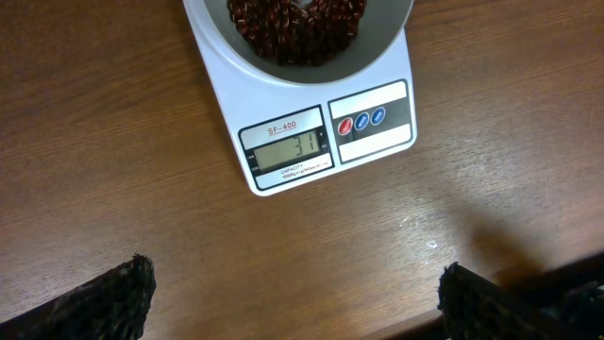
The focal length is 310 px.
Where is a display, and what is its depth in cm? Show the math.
Location: (296, 146)
Endpoints: (257, 160), (316, 141)
Size in the image = √((316 − 257)² + (160 − 141)²) = 62 px
Actual size ≈ 5.0 cm
Distance = focal length × actual size ÷ size in the image = 310 × 5.0 ÷ 62 = 25.0 cm
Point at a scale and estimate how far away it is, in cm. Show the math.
Location: (319, 119)
Endpoints: (217, 98), (412, 91)
Size in the image = √((412 − 217)² + (98 − 91)²) = 195 px
Actual size ≈ 15.6 cm
Distance = focal length × actual size ÷ size in the image = 310 × 15.6 ÷ 195 = 24.8 cm
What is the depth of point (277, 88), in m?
0.230
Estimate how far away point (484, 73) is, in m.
0.282
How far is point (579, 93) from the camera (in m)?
0.307
